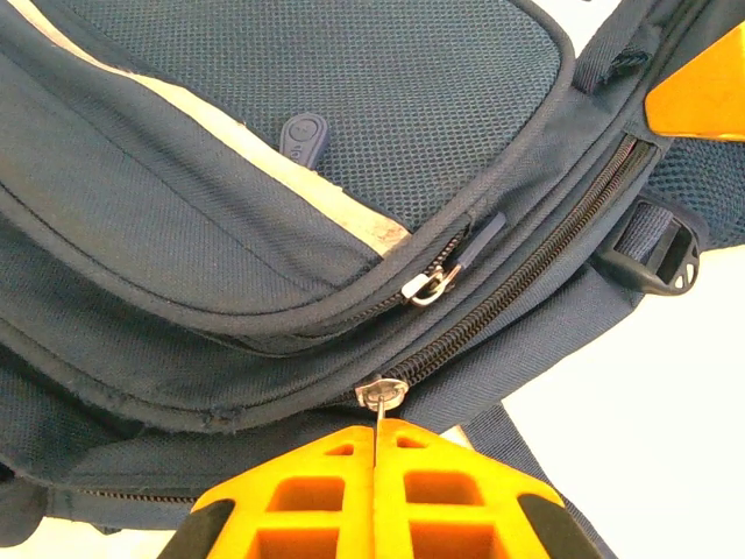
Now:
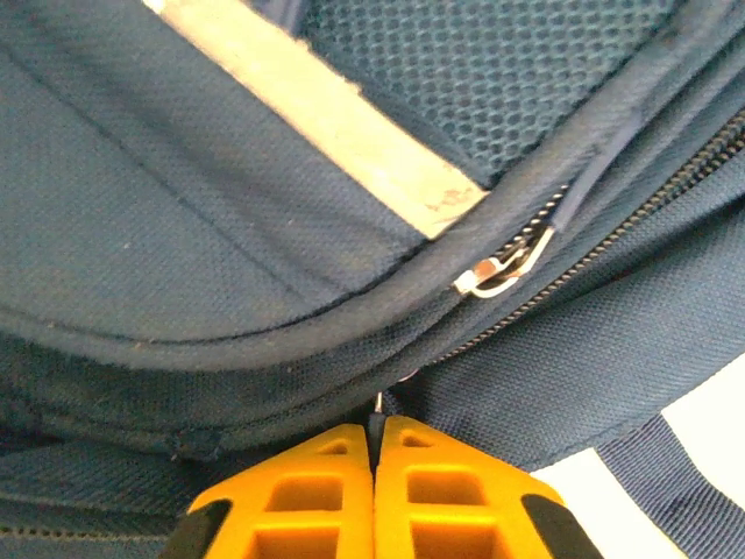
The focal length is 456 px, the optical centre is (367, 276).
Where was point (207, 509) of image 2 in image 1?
on the gripper
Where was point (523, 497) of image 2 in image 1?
on the gripper
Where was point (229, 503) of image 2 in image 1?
on the gripper
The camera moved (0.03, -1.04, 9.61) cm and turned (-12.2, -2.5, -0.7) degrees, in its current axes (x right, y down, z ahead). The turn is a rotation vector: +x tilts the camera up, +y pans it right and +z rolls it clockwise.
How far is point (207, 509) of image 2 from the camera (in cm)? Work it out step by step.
Same point in image 1: it moves with the camera, so can't triangulate
Depth by eye: about 6.1 cm
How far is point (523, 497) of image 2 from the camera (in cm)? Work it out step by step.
Same point in image 1: it moves with the camera, so can't triangulate
Depth by eye: about 6.2 cm
